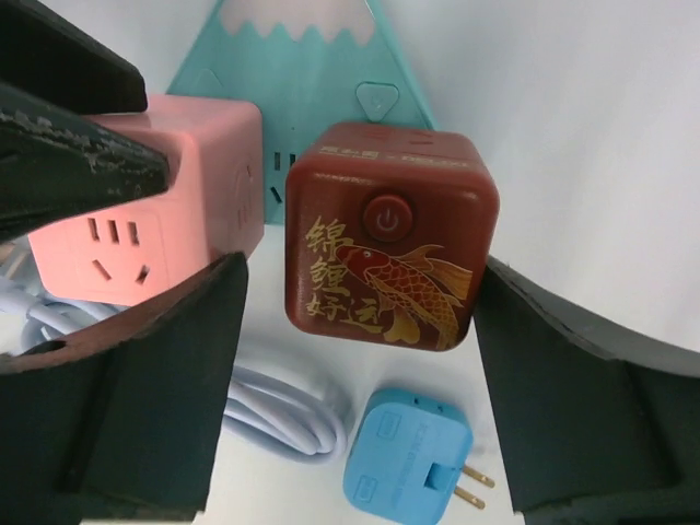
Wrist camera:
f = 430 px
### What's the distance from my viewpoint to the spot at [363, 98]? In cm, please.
The camera is 17.0 centimetres from the spot at [363, 98].

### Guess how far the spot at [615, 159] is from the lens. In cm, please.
It's roughly 18.4 centimetres from the lens.

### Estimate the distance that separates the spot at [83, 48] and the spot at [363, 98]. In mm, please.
It's about 95 millimetres.

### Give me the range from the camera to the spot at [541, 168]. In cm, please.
The depth is 18.6 centimetres.

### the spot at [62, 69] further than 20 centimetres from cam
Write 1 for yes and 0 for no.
0

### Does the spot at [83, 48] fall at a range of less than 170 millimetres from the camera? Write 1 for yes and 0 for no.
1

